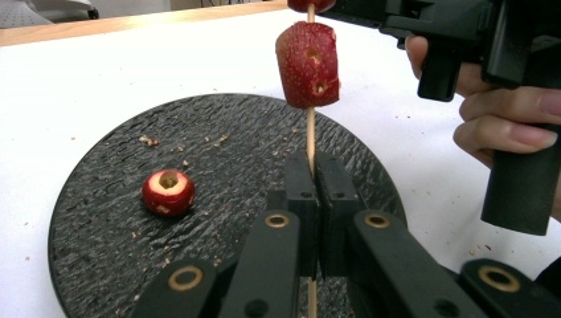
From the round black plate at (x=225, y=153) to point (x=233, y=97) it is 2.3 in.
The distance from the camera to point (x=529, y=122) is 4.8 in.
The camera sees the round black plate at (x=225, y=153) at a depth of 8.6 in.
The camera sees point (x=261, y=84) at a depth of 12.4 in.
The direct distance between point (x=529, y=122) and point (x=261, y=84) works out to 9.5 in.
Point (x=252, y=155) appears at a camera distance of 8.7 in.
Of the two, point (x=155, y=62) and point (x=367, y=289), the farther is point (x=155, y=62).
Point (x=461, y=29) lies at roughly 5.2 in from the camera.
